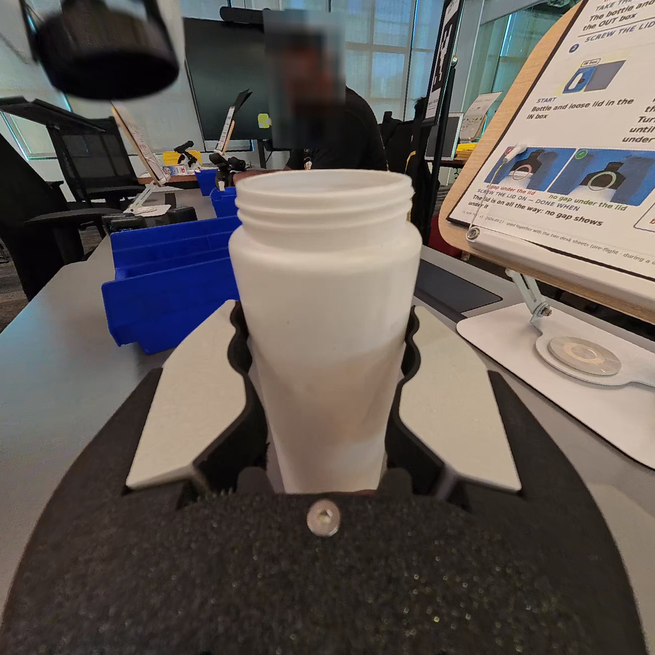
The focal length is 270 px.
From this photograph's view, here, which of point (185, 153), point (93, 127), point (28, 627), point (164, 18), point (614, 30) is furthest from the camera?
point (185, 153)

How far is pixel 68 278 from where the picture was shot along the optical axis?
53.4 cm

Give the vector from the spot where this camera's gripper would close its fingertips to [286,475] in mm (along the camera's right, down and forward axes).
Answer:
(-24, 98, 19)

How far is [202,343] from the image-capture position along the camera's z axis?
3.81 inches

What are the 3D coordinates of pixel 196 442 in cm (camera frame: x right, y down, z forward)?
(-3.1, 2.7, 6.5)

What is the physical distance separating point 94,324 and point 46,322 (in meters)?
0.08

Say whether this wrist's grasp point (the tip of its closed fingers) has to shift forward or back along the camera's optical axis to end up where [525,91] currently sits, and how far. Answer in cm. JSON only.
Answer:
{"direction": "forward", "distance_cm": 12.7}

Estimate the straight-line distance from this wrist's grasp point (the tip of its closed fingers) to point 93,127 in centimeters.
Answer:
191.8

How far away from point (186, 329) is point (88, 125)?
1.71 meters

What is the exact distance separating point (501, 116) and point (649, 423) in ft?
1.05

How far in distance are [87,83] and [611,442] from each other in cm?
42.8

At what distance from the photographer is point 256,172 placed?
3.970 ft

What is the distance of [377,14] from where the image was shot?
4220mm

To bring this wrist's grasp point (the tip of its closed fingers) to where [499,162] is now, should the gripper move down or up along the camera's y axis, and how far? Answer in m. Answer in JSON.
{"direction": "up", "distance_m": 0.155}

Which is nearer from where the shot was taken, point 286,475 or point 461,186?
point 286,475

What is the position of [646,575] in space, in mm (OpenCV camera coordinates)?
(185, 143, 159)

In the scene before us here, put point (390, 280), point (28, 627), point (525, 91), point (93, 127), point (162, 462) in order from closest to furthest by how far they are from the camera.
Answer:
1. point (28, 627)
2. point (162, 462)
3. point (390, 280)
4. point (525, 91)
5. point (93, 127)

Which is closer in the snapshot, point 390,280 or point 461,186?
point 390,280

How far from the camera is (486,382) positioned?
0.272ft

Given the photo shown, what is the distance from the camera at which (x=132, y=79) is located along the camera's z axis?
0.15 meters

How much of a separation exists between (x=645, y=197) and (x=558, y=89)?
13.9 centimetres

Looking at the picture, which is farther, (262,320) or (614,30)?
(614,30)

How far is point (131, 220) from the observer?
0.73 meters

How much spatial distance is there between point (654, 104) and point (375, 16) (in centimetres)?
614.8

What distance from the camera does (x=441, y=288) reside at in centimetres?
46.4

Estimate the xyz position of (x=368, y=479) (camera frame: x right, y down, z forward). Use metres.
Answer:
(0.023, 0.086, 0.154)

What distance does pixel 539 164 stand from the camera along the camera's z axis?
24.6cm
